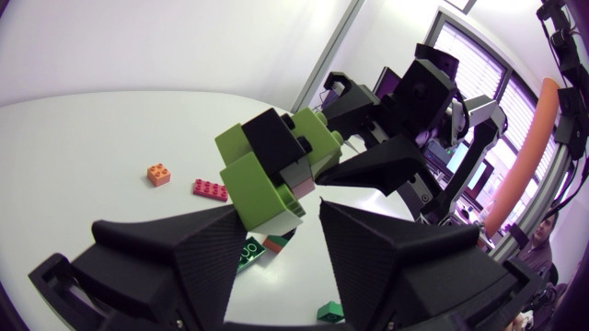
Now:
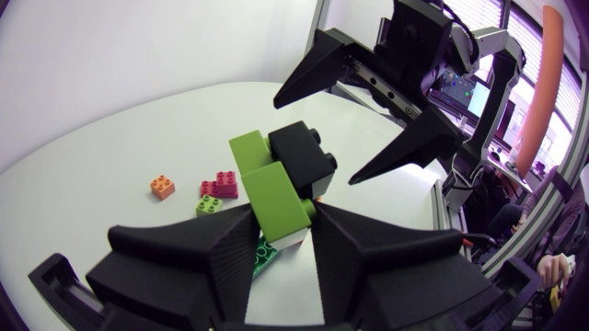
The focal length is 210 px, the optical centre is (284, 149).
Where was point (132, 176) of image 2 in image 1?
[129, 156]
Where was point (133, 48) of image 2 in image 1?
[155, 35]
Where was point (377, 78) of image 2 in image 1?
[377, 125]
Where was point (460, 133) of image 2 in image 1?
[431, 177]
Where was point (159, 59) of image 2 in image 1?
[174, 53]
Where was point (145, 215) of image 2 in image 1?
[138, 196]
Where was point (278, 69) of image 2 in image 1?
[275, 94]
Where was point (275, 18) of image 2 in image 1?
[287, 45]
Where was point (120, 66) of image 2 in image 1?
[137, 48]
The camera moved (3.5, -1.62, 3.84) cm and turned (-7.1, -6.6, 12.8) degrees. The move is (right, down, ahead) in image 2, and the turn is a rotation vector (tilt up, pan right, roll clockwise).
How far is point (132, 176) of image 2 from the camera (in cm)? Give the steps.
Match in image 1: (129, 156)
Lens distortion: too large to triangulate
Estimated depth ≈ 31.3 cm
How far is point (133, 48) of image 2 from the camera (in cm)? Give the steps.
Match in image 1: (155, 35)
Lens distortion: too large to triangulate
Estimated depth ≈ 45.8 cm
